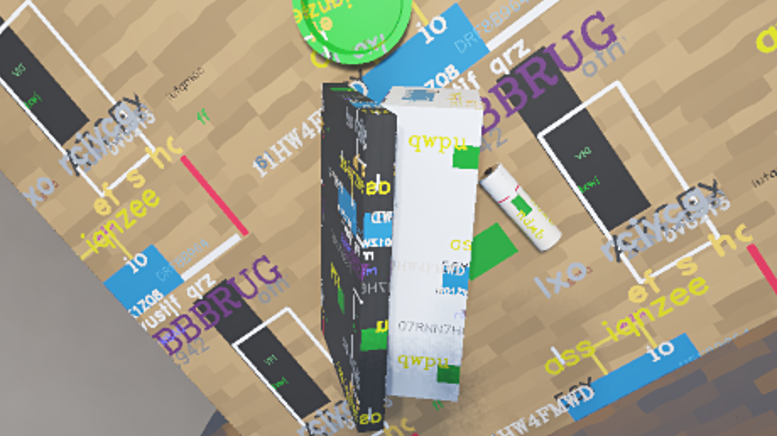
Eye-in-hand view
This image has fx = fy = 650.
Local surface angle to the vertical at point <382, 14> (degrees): 90
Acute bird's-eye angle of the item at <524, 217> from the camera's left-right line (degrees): 47
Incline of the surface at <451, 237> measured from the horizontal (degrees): 0
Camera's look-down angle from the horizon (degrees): 71
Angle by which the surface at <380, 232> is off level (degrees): 20
